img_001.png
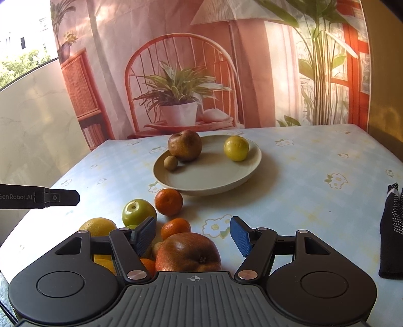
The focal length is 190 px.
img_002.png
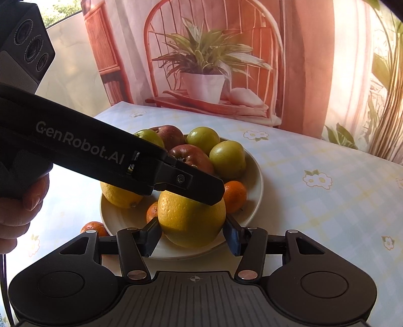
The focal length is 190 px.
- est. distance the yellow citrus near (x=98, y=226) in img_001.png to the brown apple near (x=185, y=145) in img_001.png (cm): 21.3
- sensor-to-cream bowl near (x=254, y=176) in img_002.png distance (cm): 20.6
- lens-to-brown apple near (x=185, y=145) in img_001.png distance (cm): 35.0
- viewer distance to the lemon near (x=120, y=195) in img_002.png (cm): 19.4
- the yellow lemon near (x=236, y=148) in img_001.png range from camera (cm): 32.1
